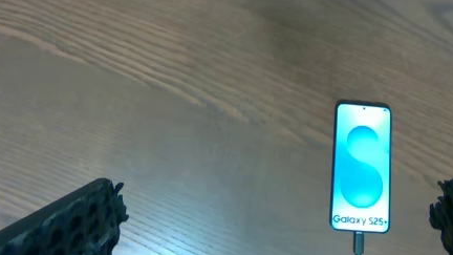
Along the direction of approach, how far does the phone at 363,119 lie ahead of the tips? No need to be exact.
0.31 metres ahead.

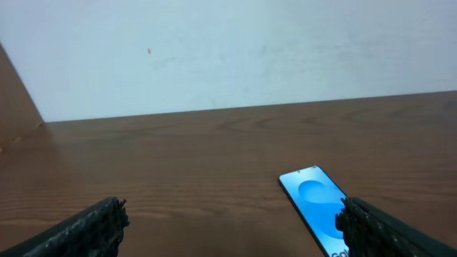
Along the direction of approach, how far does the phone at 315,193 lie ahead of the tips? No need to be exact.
0.19 metres ahead.

